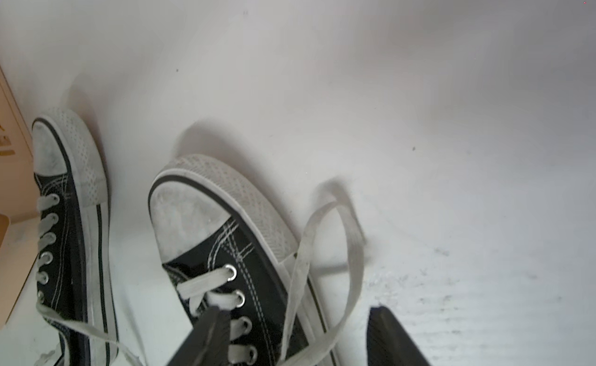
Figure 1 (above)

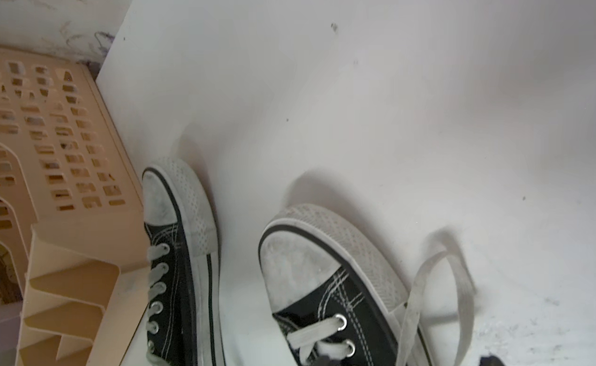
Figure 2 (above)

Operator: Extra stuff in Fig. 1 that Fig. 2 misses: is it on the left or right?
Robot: right
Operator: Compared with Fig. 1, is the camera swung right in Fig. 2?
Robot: no
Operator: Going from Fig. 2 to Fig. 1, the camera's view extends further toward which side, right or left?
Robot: right
